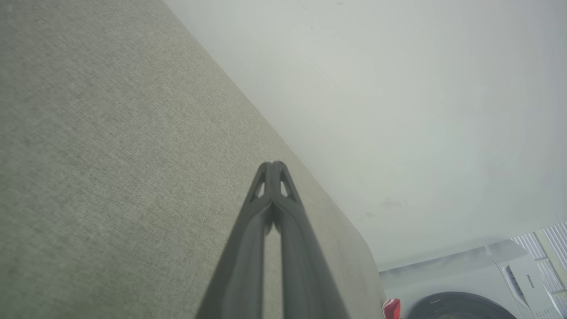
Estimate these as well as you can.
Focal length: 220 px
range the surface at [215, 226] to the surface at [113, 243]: 8.5 centimetres
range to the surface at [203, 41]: 54.5 centimetres
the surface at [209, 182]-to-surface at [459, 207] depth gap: 60.1 centimetres
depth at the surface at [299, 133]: 68.0 centimetres
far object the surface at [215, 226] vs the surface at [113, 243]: the surface at [215, 226]
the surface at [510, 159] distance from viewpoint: 69.7 centimetres
